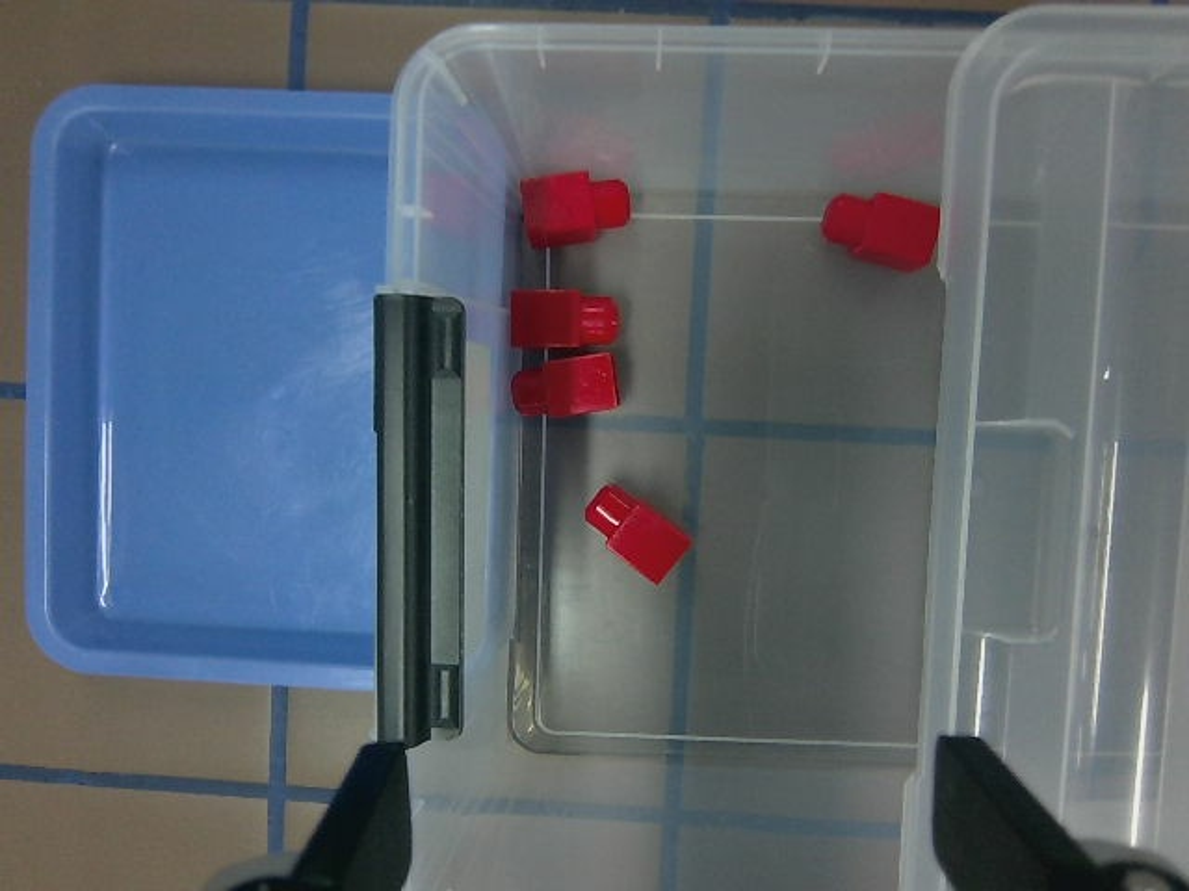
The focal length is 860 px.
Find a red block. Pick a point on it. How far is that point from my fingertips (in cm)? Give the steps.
Where the fingertips would meet: pixel (666, 757), depth ~ 16.0 cm
Red block: pixel (641, 537), depth ~ 46.4 cm
Forward = object depth - fingertip depth = 46.4 - 16.0 = 30.4 cm
Right of the fingertips ~ 1.0 cm
Down from the fingertips ~ -1.0 cm
Total distance = sqrt(forward**2 + right**2 + down**2) = sqrt(30.4**2 + 1.0**2 + (-1.0)**2) = 30.4 cm
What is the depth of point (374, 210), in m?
0.492
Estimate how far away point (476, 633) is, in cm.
39.0
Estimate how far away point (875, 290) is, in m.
0.484
